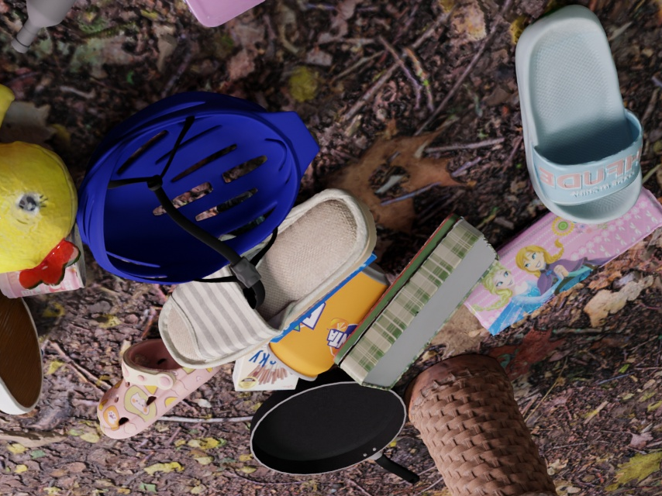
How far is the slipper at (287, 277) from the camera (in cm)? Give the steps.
Edges: (167, 351), (371, 216)
Real span across the view ~ 24.6 cm
Apparent span = sqrt((371 - 167)**2 + (351 - 216)**2) = 245 px
Focal length ~ 710 px
Depth = focal length * real span / apparent span = 710 * 24.6 / 245 = 71.3 cm
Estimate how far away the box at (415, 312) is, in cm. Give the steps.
Edges: (479, 230), (355, 381)
Real span across the view ~ 21.3 cm
Apparent span = sqrt((479 - 355)**2 + (381 - 230)**2) = 195 px
Depth = focal length * real span / apparent span = 710 * 21.3 / 195 = 77.6 cm
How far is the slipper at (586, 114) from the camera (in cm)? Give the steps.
Edges: (568, 5), (594, 223)
Real span across the view ~ 21.1 cm
Apparent span = sqrt((594 - 568)**2 + (223 - 5)**2) = 220 px
Depth = focal length * real span / apparent span = 710 * 21.1 / 220 = 68.1 cm
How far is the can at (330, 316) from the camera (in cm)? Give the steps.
Edges: (284, 364), (388, 281)
Real span across the view ~ 14.7 cm
Apparent span = sqrt((388 - 284)**2 + (364 - 281)**2) = 133 px
Depth = focal length * real span / apparent span = 710 * 14.7 / 133 = 78.5 cm
